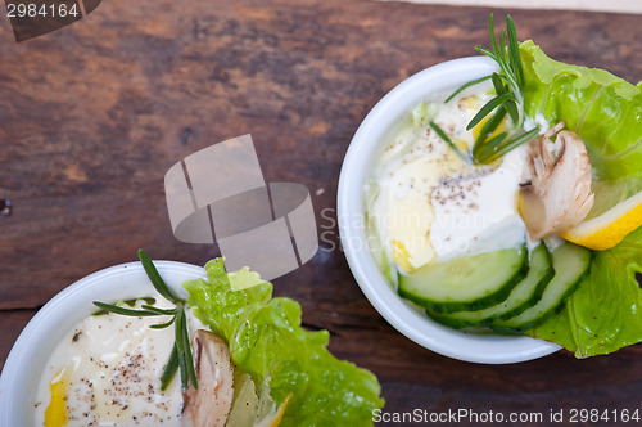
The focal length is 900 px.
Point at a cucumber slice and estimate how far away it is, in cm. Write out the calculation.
Pixel: (466, 281)
Edge pixels: (401, 295), (527, 266)
Span in pixels = sqrt((527 - 401)^2 + (295 - 266)^2) = 129 px
True span: about 4.0 cm
Depth = focal length * true span / span in pixels = 900 * 4.0 / 129 = 27.9 cm
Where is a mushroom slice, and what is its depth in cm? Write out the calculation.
Pixel: (556, 184)
Edge pixels: (547, 236), (564, 124)
Span in pixels = sqrt((564 - 547)^2 + (236 - 124)^2) = 113 px
True span: about 3.5 cm
Depth = focal length * true span / span in pixels = 900 * 3.5 / 113 = 27.9 cm
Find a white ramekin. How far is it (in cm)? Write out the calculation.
Pixel: (356, 224)
Edge pixels: (387, 95), (446, 355)
Span in pixels = sqrt((446 - 387)^2 + (355 - 95)^2) = 267 px
True span: about 8.4 cm
Depth = focal length * true span / span in pixels = 900 * 8.4 / 267 = 28.3 cm
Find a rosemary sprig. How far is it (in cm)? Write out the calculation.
Pixel: (501, 99)
Edge pixels: (496, 160), (507, 16)
Span in pixels = sqrt((507 - 496)^2 + (160 - 16)^2) = 144 px
True span: about 4.5 cm
Depth = focal length * true span / span in pixels = 900 * 4.5 / 144 = 28.1 cm
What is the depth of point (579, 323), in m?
0.288
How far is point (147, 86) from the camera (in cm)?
31.4
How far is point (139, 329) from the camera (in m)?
0.281
